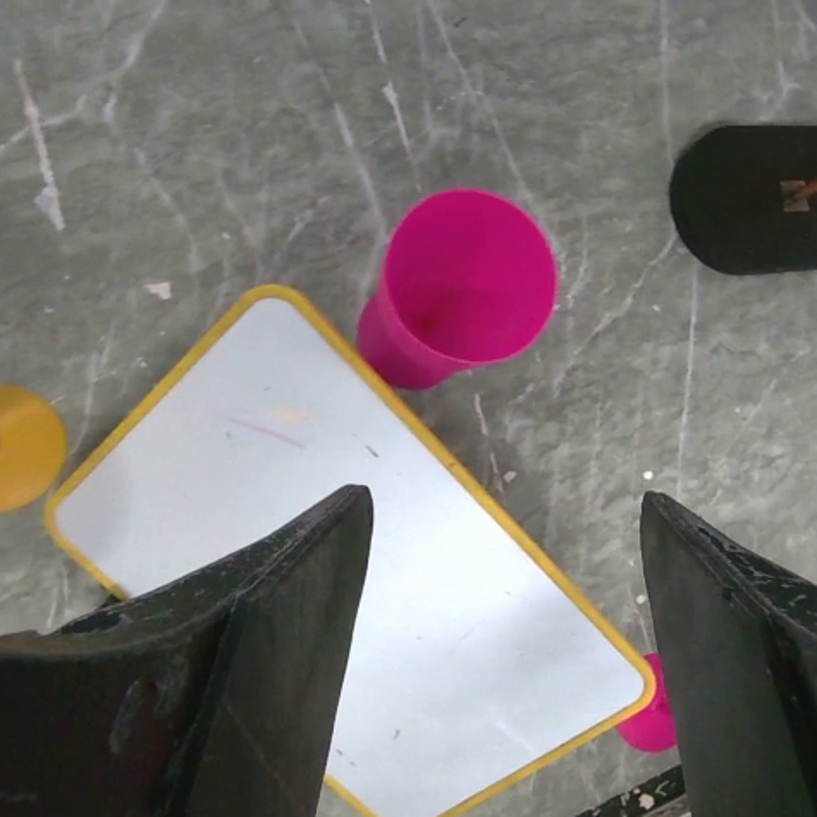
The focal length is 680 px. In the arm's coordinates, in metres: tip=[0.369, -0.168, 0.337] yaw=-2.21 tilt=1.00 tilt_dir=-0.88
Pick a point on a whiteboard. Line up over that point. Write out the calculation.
Whiteboard: pixel (436, 602)
Spot straight below the gripper: (386, 487)
Gap right in the picture ≈ 0.030 m
Gap up in the picture ≈ -0.062 m
Picture right, in the arm's axes = (cos(yaw), sin(yaw)) = (cos(-2.21), sin(-2.21)) = (-0.597, -0.803)
Picture up, in the arm's axes = (-sin(yaw), cos(yaw)) = (0.803, -0.597)
Move = gap right × picture right + gap up × picture up = 0.030 × (-0.597, -0.803) + (-0.062) × (0.803, -0.597) = (-0.068, 0.013) m
New position = tip + move = (0.369, -0.168) + (-0.068, 0.013) = (0.301, -0.155) m
Length of the move = √((-0.068)² + 0.013²) = 0.069 m
Lined up already (within 0.02 m)? 0.069 ≥ 0.02, so no
